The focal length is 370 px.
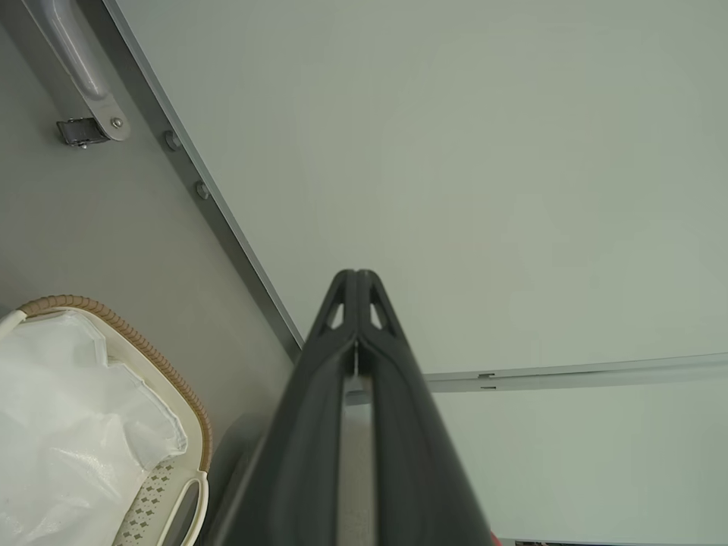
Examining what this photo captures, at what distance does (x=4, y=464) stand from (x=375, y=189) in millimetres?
566

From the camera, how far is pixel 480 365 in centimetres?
85.7

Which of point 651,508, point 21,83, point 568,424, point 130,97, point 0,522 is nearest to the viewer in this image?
point 0,522

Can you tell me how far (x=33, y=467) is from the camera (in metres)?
0.349

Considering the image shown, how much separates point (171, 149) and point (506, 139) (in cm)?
58.2

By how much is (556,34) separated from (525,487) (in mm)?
1217

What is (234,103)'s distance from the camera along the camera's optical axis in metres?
0.555

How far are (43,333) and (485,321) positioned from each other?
70.7 cm

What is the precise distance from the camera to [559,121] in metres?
0.507

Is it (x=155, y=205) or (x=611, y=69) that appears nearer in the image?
(x=611, y=69)

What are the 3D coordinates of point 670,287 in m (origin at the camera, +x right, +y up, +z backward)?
(0.534, -0.025, -0.650)

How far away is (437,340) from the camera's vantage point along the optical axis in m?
0.824

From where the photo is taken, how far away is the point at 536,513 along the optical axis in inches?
49.33

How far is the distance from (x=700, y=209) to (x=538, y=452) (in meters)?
0.750

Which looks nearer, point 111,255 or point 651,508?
point 111,255

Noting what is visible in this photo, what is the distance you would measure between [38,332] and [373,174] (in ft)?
1.560

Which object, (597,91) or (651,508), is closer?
(597,91)

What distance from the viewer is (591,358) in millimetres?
794

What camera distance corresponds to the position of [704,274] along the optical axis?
2.043 feet

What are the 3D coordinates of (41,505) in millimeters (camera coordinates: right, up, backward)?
(-321, -234, -345)

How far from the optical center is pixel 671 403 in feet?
2.718

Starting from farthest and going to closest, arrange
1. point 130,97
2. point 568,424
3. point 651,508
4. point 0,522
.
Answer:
point 651,508
point 568,424
point 130,97
point 0,522

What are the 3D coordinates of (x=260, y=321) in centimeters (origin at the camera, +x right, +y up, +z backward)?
(-24.0, -11.4, -86.6)
